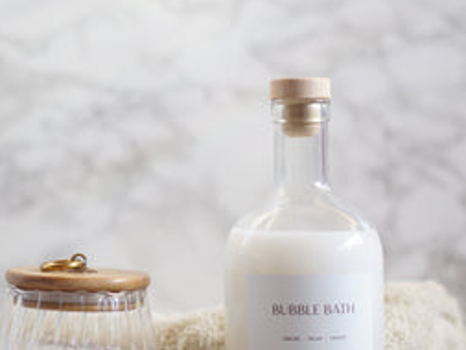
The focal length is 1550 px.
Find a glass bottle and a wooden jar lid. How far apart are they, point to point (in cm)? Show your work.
Glass bottle: pixel (306, 317), depth ≈ 84.8 cm
Wooden jar lid: pixel (76, 277), depth ≈ 85.3 cm
Difference across the image ≈ 12.8 cm
Depth difference = 85.3 - 84.8 = 0.5 cm
Distance = √(difference across the image² + depth difference²) = √(12.8² + 0.5²) = 12.8 cm
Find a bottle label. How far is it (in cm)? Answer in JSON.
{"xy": [310, 347], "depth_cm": 84.9}
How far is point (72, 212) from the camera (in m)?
1.04
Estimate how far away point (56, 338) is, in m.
0.85
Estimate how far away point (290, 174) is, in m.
0.90
